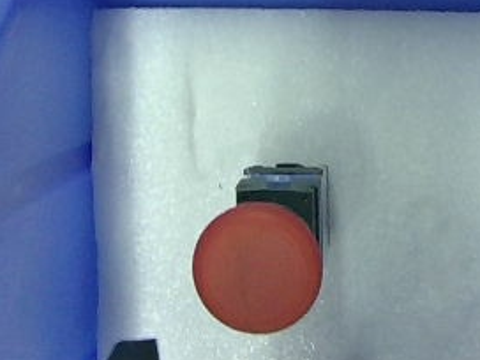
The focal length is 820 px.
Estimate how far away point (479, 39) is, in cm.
31.3
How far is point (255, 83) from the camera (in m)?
0.32
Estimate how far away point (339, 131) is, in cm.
31.4
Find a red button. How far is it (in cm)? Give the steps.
Location: (258, 263)
Endpoints: (222, 214), (294, 322)
Apparent span = √((294 − 222)² + (322 − 214)²) = 130 px
Real span ≈ 3.8 cm
Distance from the camera = focal length × real span / apparent span = 820 × 3.8 / 130 = 24.0 cm
